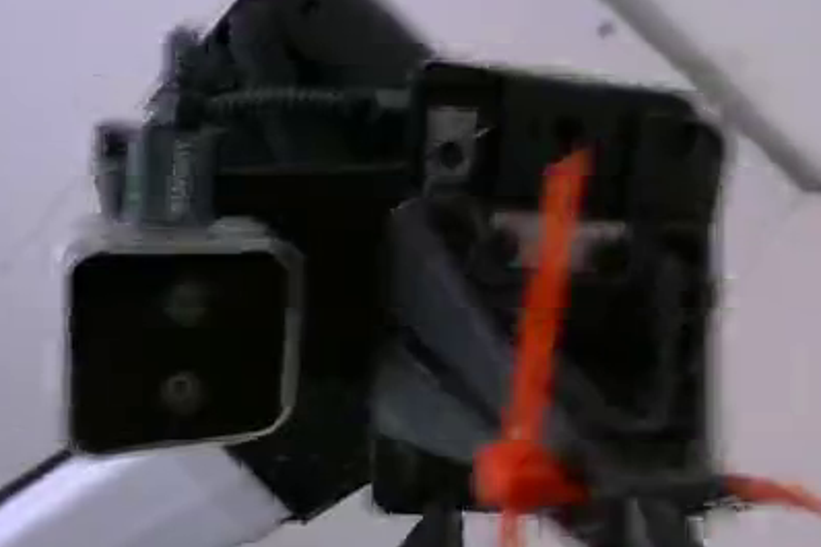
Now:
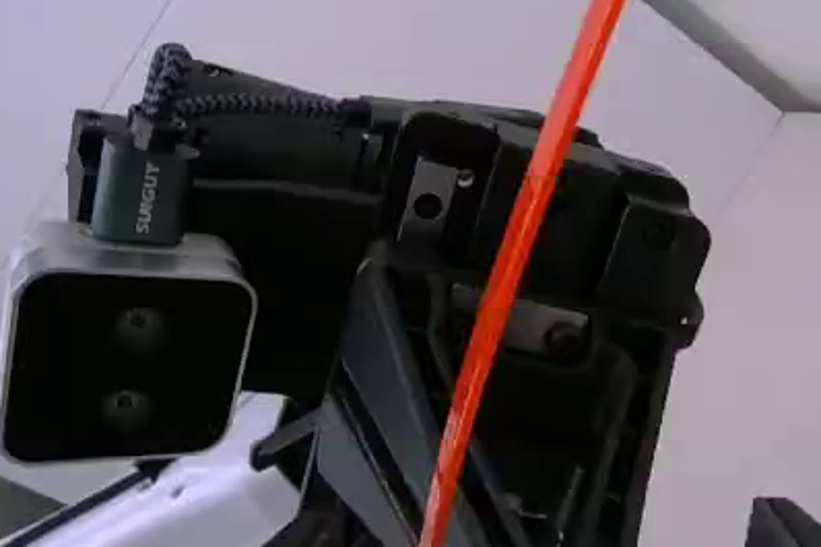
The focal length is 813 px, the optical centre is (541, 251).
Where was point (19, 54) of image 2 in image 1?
[47, 57]
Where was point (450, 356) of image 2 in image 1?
moved
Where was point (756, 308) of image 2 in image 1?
[761, 384]
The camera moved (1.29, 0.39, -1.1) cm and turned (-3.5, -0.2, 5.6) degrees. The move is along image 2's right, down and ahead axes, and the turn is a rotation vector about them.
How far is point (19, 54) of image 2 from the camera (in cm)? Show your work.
Same point in image 1: (47, 57)
Lens distortion: small
With the camera's turn undone = (47, 57) rotated by (3.5, 0.2, -5.6) degrees = (24, 54)
Shift in x = 24 - 19 = 5 px, too small to triangulate
Depth: about 73.4 cm
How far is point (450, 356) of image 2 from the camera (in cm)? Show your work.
Same point in image 1: it moved, so can't triangulate
Depth: about 14.4 cm
